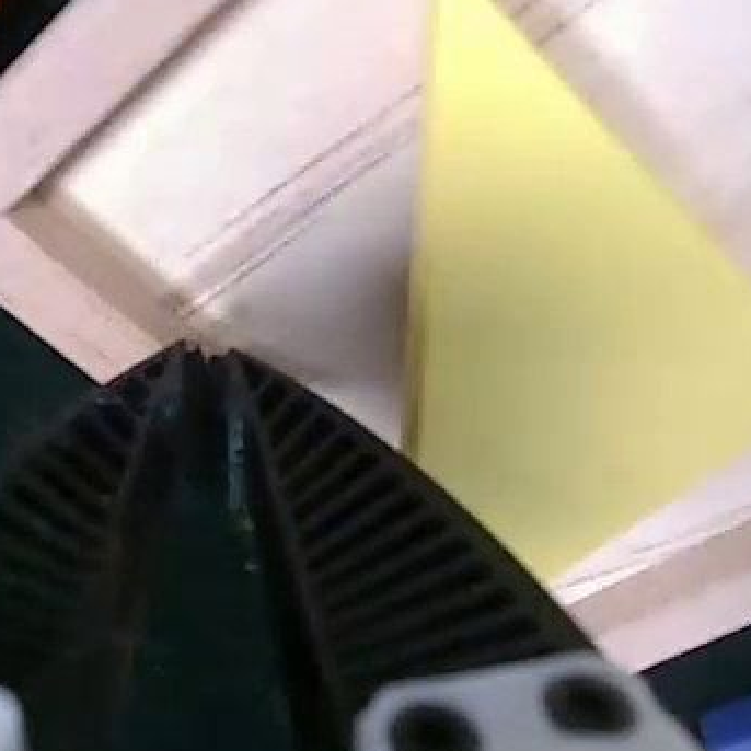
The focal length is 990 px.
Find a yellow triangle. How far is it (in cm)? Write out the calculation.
Location: (572, 301)
Opposite edges: (407, 381), (646, 165)
Size in pixels = sqrt((646 - 407)^2 + (381 - 165)^2) = 322 px
Actual size: about 3.9 cm
Distance = focal length * actual size / size in pixels = 990 * 3.9 / 322 = 12.0 cm
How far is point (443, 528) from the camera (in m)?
0.096
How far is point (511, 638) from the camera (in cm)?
8.5
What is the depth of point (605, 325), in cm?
11.7
